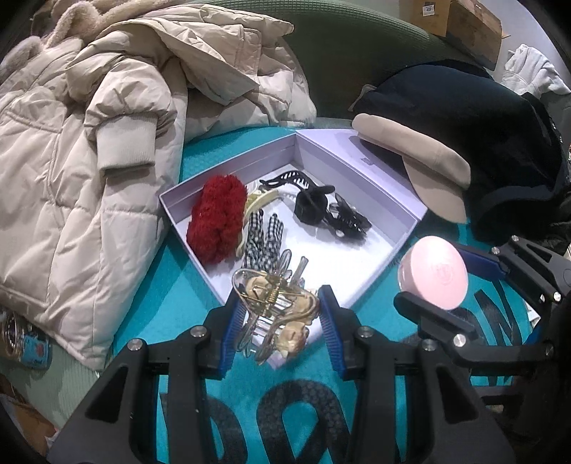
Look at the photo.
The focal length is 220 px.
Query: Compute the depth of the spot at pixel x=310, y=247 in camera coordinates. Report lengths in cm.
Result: approx. 27 centimeters
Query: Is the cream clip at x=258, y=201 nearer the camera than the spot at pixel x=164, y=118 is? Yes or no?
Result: no
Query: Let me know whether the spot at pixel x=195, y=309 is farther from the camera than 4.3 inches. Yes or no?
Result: yes
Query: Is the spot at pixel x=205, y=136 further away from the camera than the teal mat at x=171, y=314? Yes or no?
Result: yes
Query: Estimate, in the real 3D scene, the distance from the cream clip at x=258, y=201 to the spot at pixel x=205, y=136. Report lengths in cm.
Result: approx. 15 centimeters
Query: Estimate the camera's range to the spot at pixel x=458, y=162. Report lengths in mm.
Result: approx. 227 millimeters
